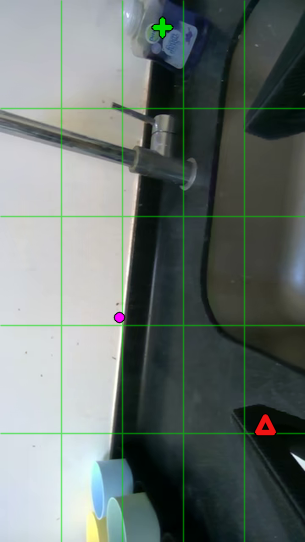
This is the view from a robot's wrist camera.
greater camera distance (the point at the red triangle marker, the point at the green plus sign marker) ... The point at the green plus sign marker
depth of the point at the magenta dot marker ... 494 mm
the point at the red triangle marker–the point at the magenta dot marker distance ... 421 mm
